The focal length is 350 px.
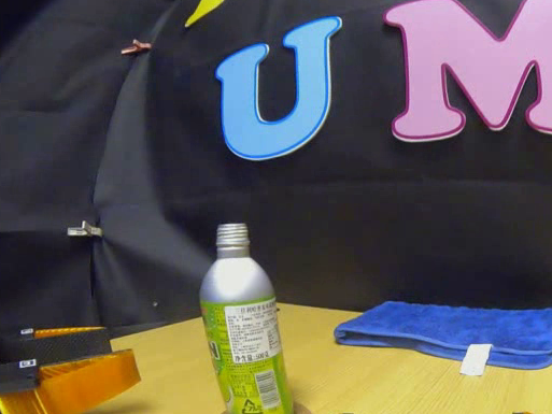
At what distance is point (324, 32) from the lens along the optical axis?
25.16 inches

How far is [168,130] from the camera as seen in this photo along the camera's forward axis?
1.004m

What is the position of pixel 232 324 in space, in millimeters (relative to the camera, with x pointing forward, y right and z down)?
(247, -38, 94)

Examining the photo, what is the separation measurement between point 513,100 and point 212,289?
1.617 ft

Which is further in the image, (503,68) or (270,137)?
(270,137)

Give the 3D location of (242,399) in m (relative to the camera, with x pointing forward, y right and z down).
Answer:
(0.242, -0.043, 0.167)

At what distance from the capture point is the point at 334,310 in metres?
0.685

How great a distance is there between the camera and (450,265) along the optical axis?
1.659 ft

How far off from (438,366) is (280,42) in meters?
0.777

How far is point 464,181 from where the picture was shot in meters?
0.480

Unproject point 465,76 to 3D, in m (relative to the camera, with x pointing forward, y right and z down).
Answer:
(0.462, 0.269, -0.254)

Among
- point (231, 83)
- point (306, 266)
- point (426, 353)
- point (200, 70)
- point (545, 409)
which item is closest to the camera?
point (545, 409)

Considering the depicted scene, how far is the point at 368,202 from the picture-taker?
594 mm

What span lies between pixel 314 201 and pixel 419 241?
0.735ft

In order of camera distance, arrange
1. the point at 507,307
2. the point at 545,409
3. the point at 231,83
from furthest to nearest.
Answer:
1. the point at 231,83
2. the point at 507,307
3. the point at 545,409

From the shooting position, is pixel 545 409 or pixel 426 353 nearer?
pixel 545 409

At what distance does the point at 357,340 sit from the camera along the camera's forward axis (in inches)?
18.74

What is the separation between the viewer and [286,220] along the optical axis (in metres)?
0.724

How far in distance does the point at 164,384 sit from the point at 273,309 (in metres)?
0.247

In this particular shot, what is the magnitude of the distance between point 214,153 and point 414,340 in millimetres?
668

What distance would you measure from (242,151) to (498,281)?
609 millimetres

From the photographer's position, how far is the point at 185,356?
48.9cm

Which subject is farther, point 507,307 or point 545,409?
point 507,307
